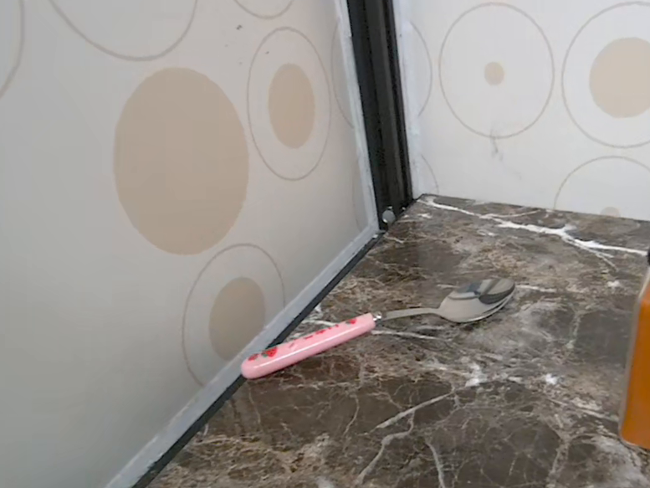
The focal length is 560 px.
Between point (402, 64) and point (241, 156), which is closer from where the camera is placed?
point (241, 156)

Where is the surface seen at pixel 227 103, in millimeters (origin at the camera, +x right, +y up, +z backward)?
(-59, 86, -410)

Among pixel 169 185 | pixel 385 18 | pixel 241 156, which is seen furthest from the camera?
pixel 385 18

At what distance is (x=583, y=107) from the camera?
45.3 centimetres

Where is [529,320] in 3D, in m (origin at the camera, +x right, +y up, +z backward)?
(0.132, -0.046, -0.344)

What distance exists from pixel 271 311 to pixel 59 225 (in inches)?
7.09

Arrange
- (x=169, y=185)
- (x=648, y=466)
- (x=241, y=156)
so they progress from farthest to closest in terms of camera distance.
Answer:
1. (x=241, y=156)
2. (x=169, y=185)
3. (x=648, y=466)

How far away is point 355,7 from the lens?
1.630 ft

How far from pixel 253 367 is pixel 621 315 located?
231 mm

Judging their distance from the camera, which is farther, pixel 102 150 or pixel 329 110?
pixel 329 110

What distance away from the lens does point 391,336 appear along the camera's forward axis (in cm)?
35.7

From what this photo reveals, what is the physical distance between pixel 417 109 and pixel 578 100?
0.15 meters

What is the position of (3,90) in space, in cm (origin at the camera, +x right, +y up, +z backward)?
(-13.7, 6.2, -29.8)

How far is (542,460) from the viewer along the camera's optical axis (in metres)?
0.25

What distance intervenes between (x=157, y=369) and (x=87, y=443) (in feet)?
0.18

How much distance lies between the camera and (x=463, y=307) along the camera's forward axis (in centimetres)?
36.1

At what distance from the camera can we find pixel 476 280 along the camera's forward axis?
0.39 meters

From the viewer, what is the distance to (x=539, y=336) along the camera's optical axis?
12.95 inches

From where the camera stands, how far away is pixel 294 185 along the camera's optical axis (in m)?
0.48

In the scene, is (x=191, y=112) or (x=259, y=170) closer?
(x=191, y=112)

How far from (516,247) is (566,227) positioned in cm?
5.2

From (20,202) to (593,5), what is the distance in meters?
0.40

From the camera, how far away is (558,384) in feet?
0.95
